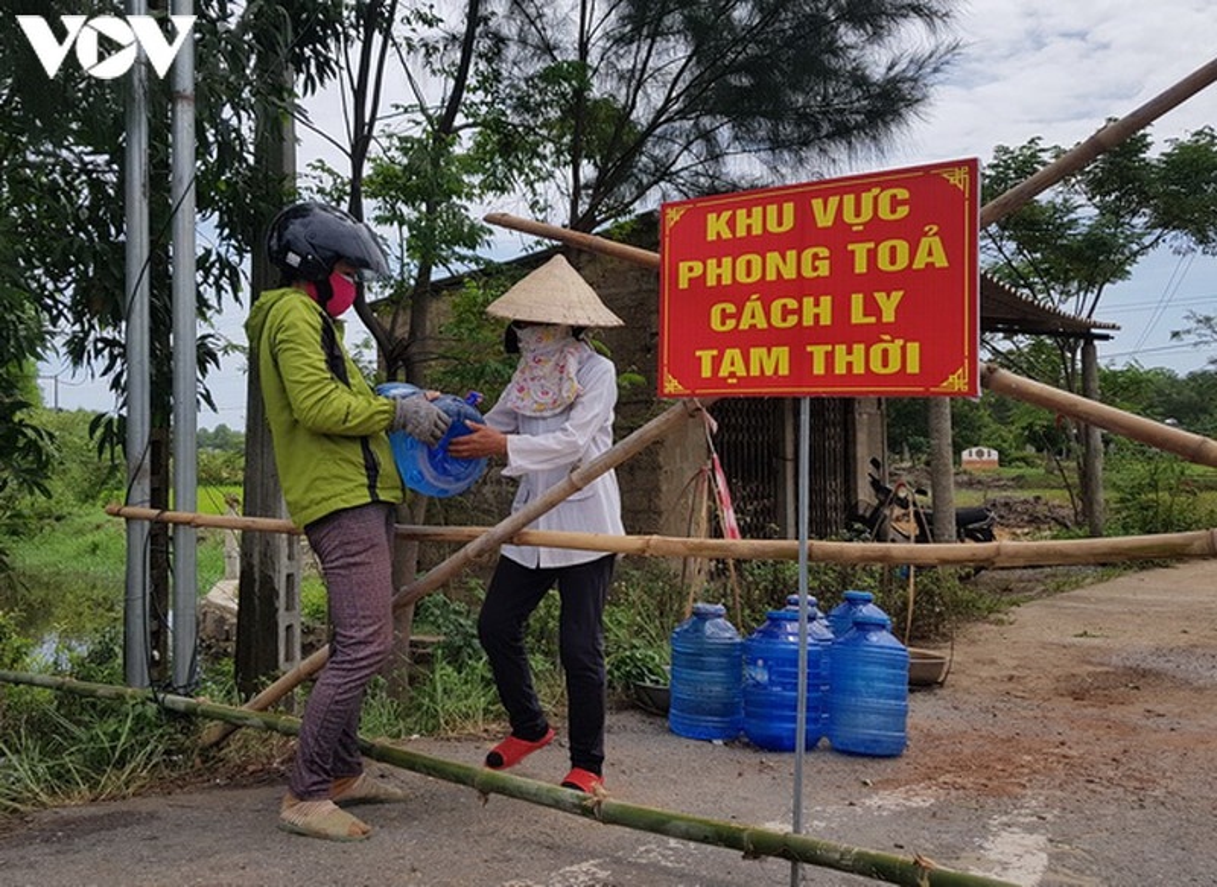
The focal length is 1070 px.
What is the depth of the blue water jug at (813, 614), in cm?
487.3
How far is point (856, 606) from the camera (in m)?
4.73
